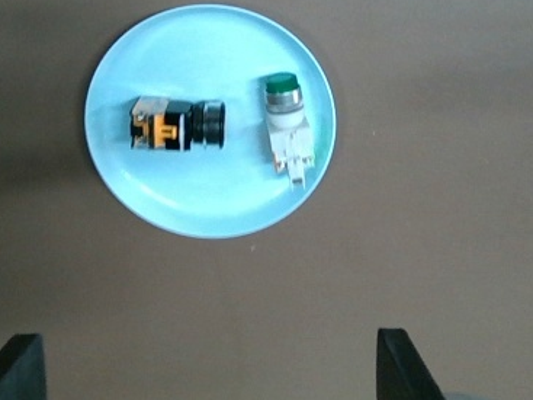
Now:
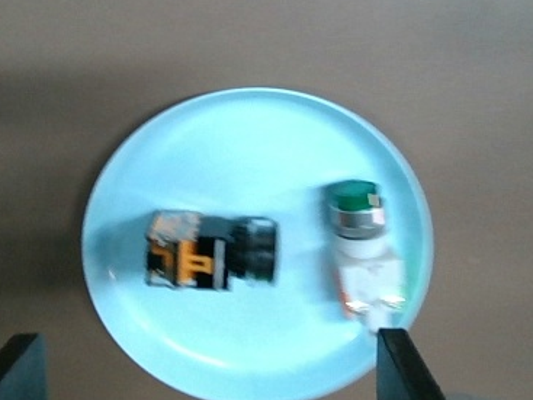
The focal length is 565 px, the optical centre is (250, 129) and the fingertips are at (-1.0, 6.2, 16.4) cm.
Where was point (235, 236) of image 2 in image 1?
[193, 112]
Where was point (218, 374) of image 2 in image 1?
[185, 214]
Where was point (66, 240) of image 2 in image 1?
[72, 118]
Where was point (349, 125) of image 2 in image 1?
[277, 32]
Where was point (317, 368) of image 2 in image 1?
[257, 211]
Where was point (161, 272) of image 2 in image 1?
[141, 138]
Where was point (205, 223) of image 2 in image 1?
[173, 104]
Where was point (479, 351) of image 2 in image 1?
[377, 199]
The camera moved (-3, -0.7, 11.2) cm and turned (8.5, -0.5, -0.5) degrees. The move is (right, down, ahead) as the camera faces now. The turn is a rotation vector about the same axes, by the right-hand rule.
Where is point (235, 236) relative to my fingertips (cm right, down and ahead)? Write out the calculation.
In image 1: (193, 112)
Lens distortion: small
Without the rotation = (193, 112) rotated by (-8.5, 0.5, 0.5) degrees = (197, 196)
Parallax in y = 196 − 236 = -40 px
Pixels from centre = 196 − 129 = 67 px
Depth = (focal length × move down − pixels from centre × move ahead) / parallax = (565 × (-0.7) − 67 × 11.2) / (-40) = (-395.5 − 750.4) / (-40) = -1145.9 / (-40) = 28.6 cm
Right of the camera = (x − centre x) × depth / focal length = (235 − 250) × 28.6 / 565 = -0.8 cm
Down from the camera = (y − centre y) × depth / focal length = (236 − 129) × 28.6 / 565 = 5.4 cm
From the fingertips = (right, down, depth) − fingertips = (-0.8, 5.4, 28.6) − (-1.0, 6.2, 16.4) = (0.2, -0.8, 12.2) cm
Between the fingers? no
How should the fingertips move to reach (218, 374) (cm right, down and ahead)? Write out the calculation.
In image 1: (185, 214)
Lens distortion: small
Without the rotation = (185, 214) rotated by (-8.5, 0.5, 0.5) degrees = (187, 302)
Parallax in y = 302 − 374 = -72 px
Pixels from centre = 302 − 129 = 173 px
Depth = (focal length × move down − pixels from centre × move ahead) / parallax = (565 × (-0.7) − 173 × 11.2) / (-72) = (-395.5 − 1937.6) / (-72) = -2333.1 / (-72) = 32.4 cm
Right of the camera = (x − centre x) × depth / focal length = (218 − 250) × 32.4 / 565 = -1.8 cm
Down from the camera = (y − centre y) × depth / focal length = (374 − 129) × 32.4 / 565 = 14.0 cm
From the fingertips = (right, down, depth) − fingertips = (-1.8, 14.0, 32.4) − (-1.0, 6.2, 16.4) = (-0.8, 7.8, 16.0) cm
Between the fingers? no
